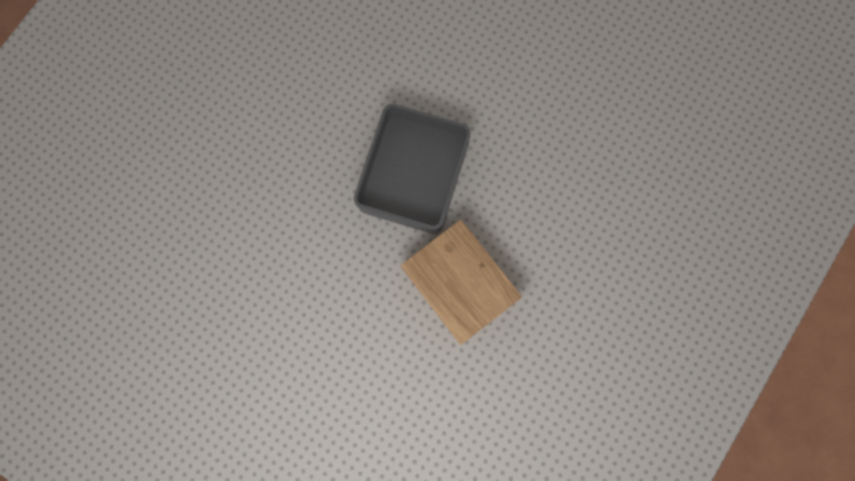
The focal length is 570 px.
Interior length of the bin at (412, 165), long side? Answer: About 13.8 cm.
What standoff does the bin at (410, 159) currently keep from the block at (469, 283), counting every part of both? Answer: About 1.0 cm.
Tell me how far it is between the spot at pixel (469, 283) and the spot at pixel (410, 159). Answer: About 19.5 cm.
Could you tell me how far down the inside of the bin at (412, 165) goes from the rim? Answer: About 3.4 cm.
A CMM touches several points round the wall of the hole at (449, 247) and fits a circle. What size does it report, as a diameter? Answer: About 1.3 cm.
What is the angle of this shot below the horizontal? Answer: About 81 deg.
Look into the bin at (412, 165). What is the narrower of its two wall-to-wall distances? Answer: About 11.2 cm.
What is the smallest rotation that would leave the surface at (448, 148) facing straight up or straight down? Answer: About 0 deg.
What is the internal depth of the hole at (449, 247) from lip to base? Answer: About 0.6 cm.
